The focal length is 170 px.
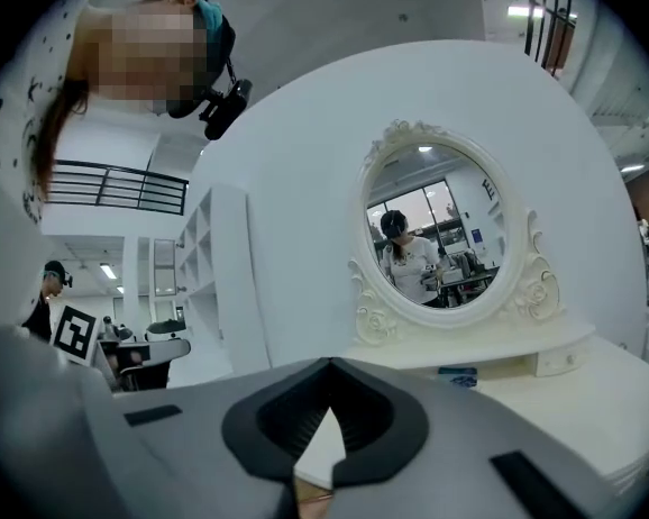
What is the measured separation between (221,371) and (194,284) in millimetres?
859

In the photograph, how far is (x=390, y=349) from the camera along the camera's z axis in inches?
19.00

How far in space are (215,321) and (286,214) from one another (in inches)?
46.83

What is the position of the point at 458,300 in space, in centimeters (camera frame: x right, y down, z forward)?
(40.9, 11.9, 42.5)

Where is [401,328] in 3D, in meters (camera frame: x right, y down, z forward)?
(0.248, 0.220, 0.489)

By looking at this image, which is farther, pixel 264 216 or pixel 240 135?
pixel 240 135

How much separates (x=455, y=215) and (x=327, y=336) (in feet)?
2.212

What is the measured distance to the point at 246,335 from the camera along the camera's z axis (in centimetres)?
87.2

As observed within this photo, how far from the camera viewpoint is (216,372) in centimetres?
73.0

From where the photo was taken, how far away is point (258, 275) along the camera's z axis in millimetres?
997

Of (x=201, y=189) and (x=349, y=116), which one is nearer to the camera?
(x=349, y=116)

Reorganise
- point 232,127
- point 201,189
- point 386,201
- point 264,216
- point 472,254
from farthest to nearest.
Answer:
point 201,189, point 232,127, point 264,216, point 386,201, point 472,254

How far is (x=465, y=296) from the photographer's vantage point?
41.6 cm

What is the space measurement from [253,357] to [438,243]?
1070 millimetres

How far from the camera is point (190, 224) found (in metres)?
1.287

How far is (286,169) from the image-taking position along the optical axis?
90.4cm

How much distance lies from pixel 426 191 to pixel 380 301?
0.406 meters

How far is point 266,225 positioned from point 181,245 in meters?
1.215

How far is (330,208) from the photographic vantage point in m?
0.717

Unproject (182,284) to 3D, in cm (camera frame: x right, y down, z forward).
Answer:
(-139.2, 22.3, 137.7)

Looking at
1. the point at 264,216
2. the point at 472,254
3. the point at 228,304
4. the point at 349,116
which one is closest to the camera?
the point at 472,254

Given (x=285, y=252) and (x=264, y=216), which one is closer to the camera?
(x=285, y=252)

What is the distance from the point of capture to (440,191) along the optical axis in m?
0.481
